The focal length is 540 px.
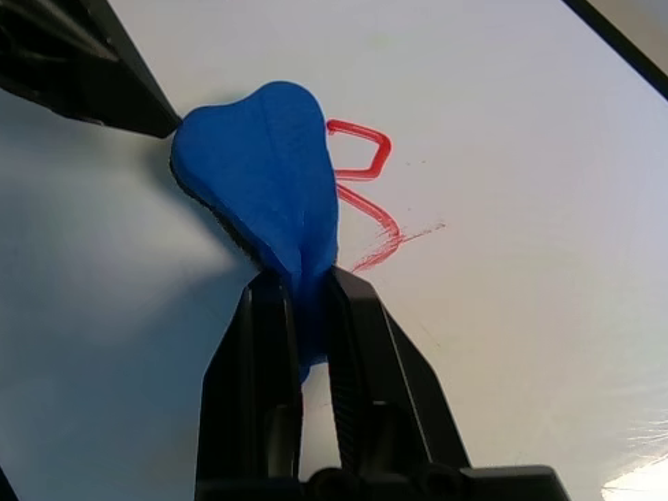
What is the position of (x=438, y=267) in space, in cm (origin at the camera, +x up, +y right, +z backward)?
(-0.6, 3.4, -17.8)

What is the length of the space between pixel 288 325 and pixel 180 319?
0.257 feet

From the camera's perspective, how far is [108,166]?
182 mm

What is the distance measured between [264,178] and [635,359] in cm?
13.0

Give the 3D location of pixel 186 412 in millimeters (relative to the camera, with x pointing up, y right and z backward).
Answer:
(-51, -46, -166)

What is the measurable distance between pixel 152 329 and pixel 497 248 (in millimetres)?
116

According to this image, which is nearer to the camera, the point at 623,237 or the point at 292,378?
the point at 292,378

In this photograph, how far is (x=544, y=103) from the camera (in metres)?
0.194

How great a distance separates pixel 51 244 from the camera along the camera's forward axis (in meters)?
0.176

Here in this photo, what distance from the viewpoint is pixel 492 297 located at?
0.177 m

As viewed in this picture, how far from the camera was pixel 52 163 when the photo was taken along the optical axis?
18.1cm

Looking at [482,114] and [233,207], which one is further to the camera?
[482,114]

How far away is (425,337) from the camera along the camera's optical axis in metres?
0.173

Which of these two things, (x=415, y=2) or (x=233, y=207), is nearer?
(x=233, y=207)

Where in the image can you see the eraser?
(260, 173)

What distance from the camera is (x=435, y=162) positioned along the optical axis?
0.186 meters

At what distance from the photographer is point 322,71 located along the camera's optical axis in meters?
0.191

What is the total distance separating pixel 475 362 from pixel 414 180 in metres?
0.063
